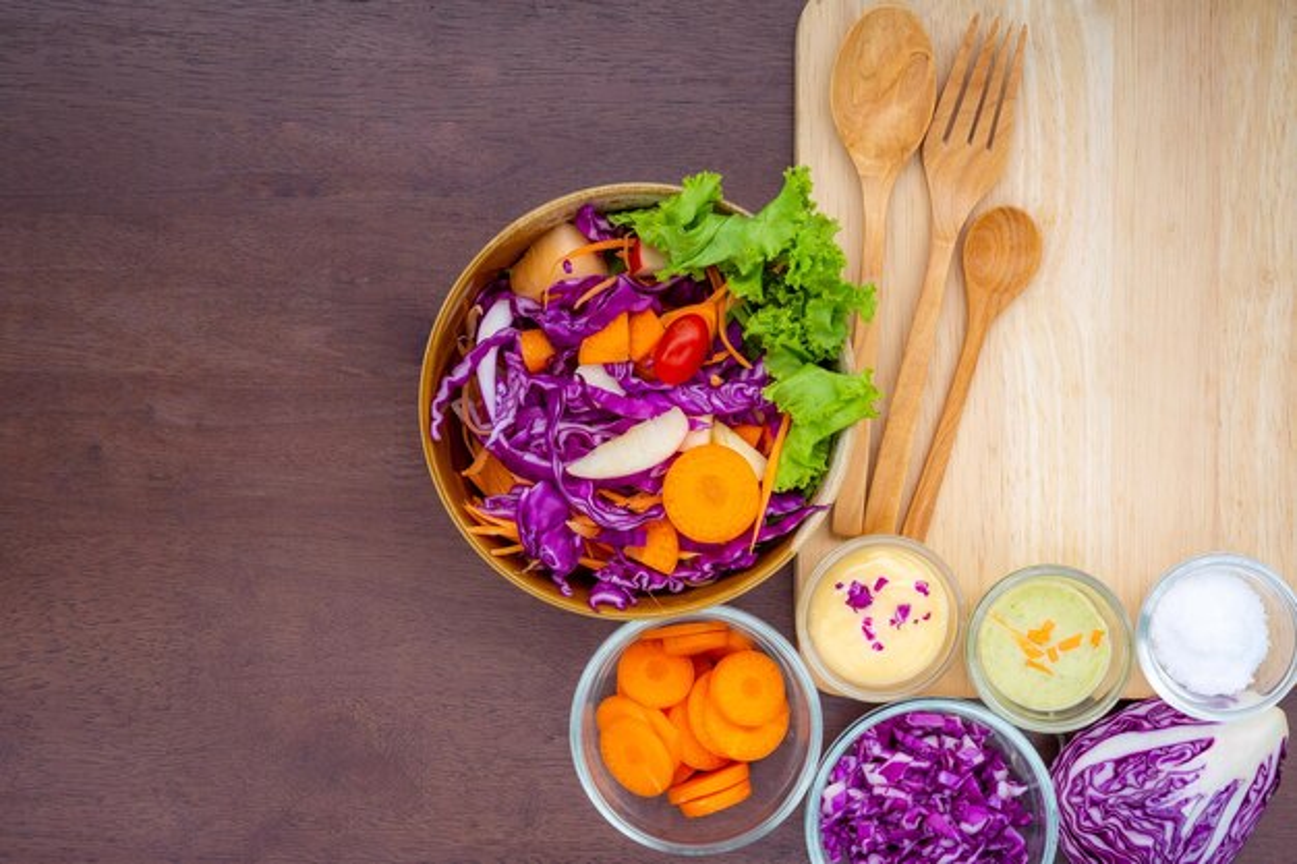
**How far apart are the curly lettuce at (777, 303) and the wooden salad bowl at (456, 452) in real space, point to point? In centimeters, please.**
16.0

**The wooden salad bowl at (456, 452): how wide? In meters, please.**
0.180

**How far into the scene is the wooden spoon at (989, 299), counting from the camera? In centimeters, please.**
71.0

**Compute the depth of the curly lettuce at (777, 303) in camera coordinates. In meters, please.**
0.642

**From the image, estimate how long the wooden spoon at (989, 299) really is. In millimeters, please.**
158

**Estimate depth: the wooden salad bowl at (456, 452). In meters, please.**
0.687

